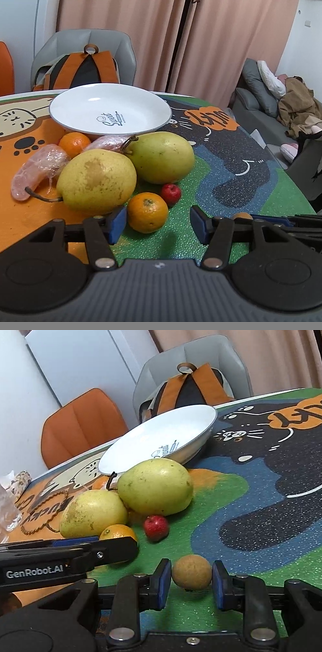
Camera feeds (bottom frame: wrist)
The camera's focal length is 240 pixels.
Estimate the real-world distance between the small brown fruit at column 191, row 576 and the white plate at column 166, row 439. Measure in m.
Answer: approx. 0.322 m
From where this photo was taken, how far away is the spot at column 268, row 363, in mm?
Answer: approx. 1219 mm
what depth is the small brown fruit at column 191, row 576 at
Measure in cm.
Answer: approx. 13.0 cm
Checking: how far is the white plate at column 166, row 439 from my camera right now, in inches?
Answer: approx. 16.5 in
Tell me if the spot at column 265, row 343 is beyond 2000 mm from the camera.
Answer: nope
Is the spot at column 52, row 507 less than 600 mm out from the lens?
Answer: yep
